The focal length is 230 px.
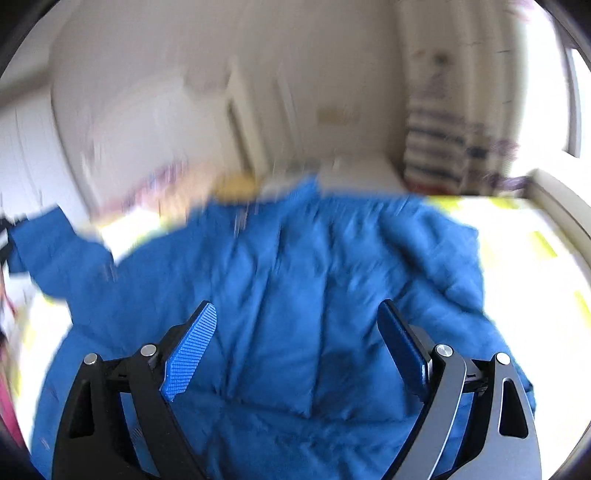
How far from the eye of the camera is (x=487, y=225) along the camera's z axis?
8.64 inches

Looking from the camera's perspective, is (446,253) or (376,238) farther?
(376,238)

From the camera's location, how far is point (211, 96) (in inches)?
33.33

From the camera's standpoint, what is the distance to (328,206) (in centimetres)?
27.2

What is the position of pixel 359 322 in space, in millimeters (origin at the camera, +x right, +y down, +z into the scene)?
(41, 52, 144)

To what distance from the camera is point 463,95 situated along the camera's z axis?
397mm

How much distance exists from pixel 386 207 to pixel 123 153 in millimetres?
1572

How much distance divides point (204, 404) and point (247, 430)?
36 mm

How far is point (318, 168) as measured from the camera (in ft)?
2.91

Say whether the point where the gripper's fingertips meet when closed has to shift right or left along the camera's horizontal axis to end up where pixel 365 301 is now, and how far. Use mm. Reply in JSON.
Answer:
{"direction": "right", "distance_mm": 47}

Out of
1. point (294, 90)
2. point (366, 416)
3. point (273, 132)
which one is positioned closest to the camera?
point (366, 416)

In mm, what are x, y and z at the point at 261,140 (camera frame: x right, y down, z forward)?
(-165, -470, 963)

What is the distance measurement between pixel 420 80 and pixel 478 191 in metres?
0.38

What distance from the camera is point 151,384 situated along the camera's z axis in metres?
0.05

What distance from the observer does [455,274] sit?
132 millimetres

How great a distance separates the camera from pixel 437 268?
0.14 metres

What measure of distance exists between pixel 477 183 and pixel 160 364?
2.082ft

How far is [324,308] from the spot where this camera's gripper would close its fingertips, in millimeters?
37

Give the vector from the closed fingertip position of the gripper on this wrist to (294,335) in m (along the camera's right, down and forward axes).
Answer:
(-0.003, 0.027, 0.021)

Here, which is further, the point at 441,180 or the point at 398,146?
the point at 398,146

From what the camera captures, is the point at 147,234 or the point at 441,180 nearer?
the point at 147,234

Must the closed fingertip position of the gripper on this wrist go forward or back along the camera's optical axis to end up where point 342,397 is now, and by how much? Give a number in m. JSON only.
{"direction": "back", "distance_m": 0.023}

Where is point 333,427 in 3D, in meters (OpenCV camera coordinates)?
(0.019, 0.098, 0.092)

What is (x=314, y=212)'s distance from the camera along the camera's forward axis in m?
0.26

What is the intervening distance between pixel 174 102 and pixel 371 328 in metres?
1.25

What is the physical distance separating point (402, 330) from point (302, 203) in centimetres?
23.2

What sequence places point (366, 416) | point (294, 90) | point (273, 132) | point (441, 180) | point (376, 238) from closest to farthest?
point (366, 416)
point (376, 238)
point (441, 180)
point (294, 90)
point (273, 132)
